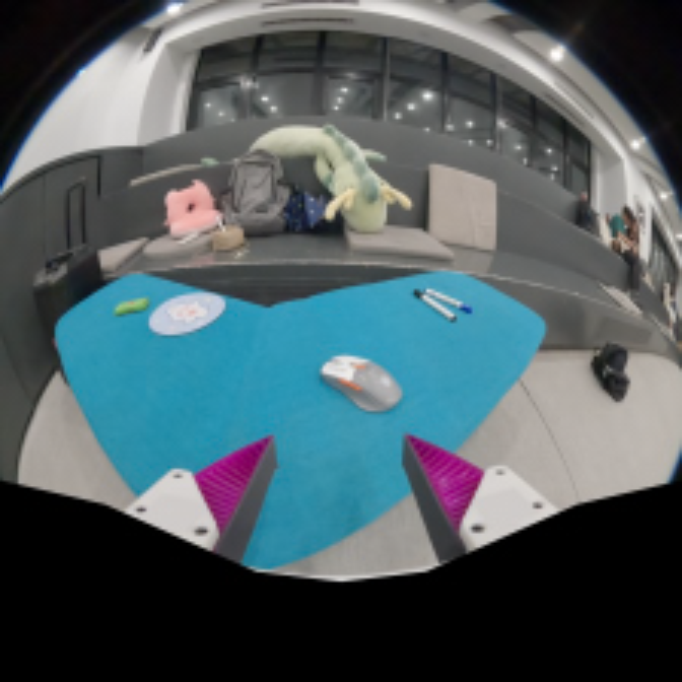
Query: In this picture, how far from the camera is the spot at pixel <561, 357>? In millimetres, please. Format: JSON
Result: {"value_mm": 1221}
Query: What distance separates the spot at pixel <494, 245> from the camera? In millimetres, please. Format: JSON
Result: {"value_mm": 1356}
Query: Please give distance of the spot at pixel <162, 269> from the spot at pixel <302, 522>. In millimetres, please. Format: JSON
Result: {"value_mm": 986}
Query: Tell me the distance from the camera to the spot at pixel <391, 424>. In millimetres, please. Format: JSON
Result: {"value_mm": 349}
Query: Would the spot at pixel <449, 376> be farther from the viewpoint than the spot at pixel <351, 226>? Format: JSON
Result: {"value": false}
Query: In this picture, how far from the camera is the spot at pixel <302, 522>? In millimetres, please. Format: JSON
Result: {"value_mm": 230}
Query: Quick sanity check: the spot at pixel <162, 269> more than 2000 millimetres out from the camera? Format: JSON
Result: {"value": false}
